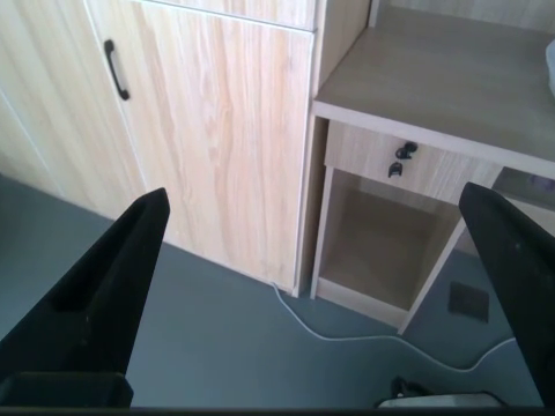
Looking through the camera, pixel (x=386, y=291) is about 96.2 centimetres away.
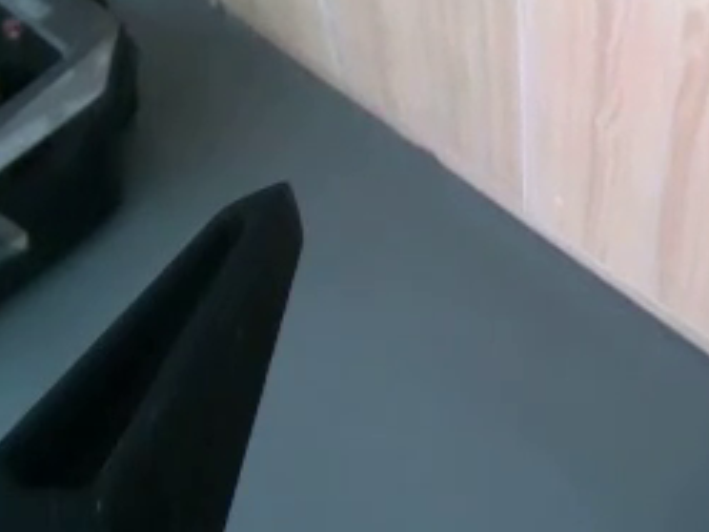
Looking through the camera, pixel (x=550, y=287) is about 115.6 centimetres away.
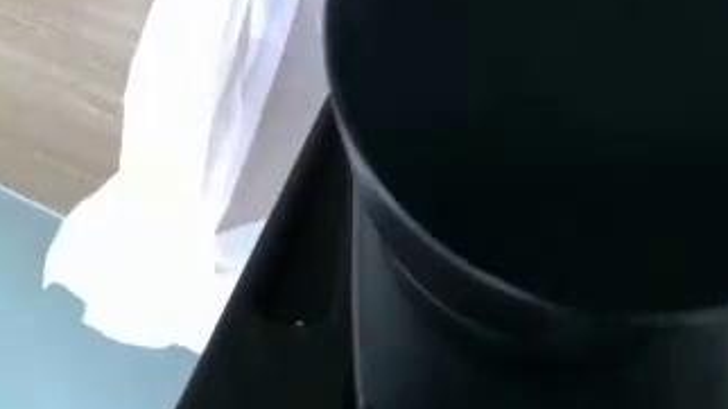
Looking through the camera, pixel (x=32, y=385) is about 116.0 centimetres away.
